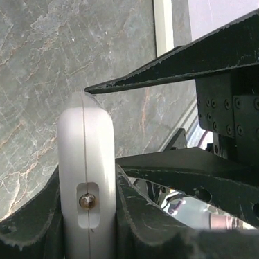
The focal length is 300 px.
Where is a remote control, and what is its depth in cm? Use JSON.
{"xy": [87, 173], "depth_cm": 8.7}
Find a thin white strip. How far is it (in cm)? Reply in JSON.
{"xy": [162, 7], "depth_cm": 48.9}
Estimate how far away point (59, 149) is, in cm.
8.9
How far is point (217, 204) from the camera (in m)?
0.16
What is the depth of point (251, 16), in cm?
11.9
